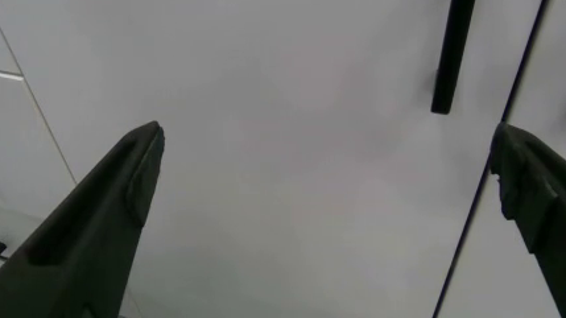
The difference in camera distance, the point at [441, 214] minus the point at [499, 5], is 4.5 inches.
The camera depth at the point at [73, 170] is 18.8 inches.
The picture puts the point at [235, 152] at a depth of 14.4 inches.
